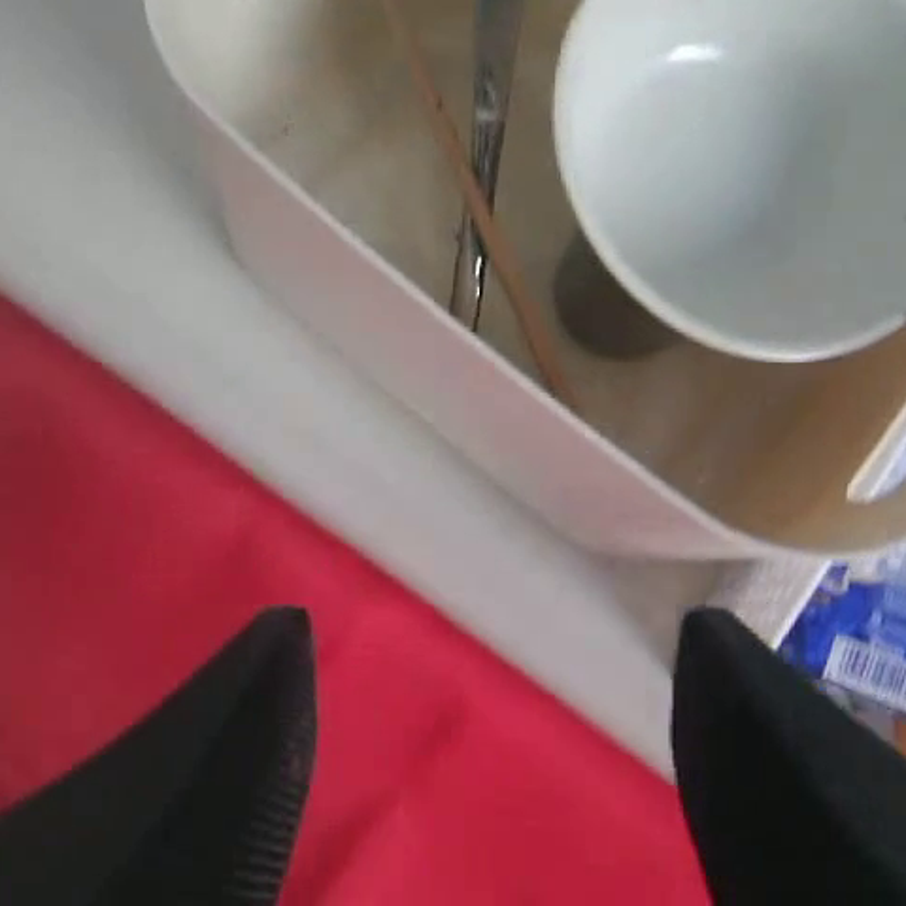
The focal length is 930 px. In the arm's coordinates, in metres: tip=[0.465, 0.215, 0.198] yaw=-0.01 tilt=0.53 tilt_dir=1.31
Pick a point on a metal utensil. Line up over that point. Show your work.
Metal utensil: at (491, 57)
Going straight down, the gripper lands at: (397, 600)
Error right in the picture ≈ 0.022 m
Error up in the picture ≈ 0.174 m
Picture right, in the arm's axes = (cos(yaw), sin(yaw)) = (cos(-0.01), sin(-0.01)) = (1.000, -0.010)
Picture up, in the arm's axes = (-sin(yaw), cos(yaw)) = (0.010, 1.000)
Move = error right · picture right + error up · picture up = 0.022 · (1.000, -0.010) + 0.174 · (0.010, 1.000) = (0.024, 0.174) m
New position = tip + move = (0.465, 0.215) + (0.024, 0.174) = (0.489, 0.389) m
Distance to move = √(0.024² + 0.174²) = 0.176 m
Lined up before the move (within 0.02 m)? 0.176 ≥ 0.02, so no
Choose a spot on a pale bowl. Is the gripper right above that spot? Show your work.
Pale bowl: at (769, 170)
Going straight down, the gripper lands at: (397, 600)
Error right in the picture ≈ 0.106 m
Error up in the picture ≈ 0.133 m
Picture right, in the arm's axes = (cos(yaw), sin(yaw)) = (cos(-0.01), sin(-0.01)) = (1.000, -0.010)
Picture up, in the arm's axes = (-sin(yaw), cos(yaw)) = (0.010, 1.000)
Move = error right · picture right + error up · picture up = 0.106 · (1.000, -0.010) + 0.133 · (0.010, 1.000) = (0.107, 0.132) m
New position = tip + move = (0.465, 0.215) + (0.107, 0.132) = (0.572, 0.347) m
Distance to move = √(0.107² + 0.132²) = 0.170 m
Lined up (within 0.02 m)? 0.170 ≥ 0.02, so no
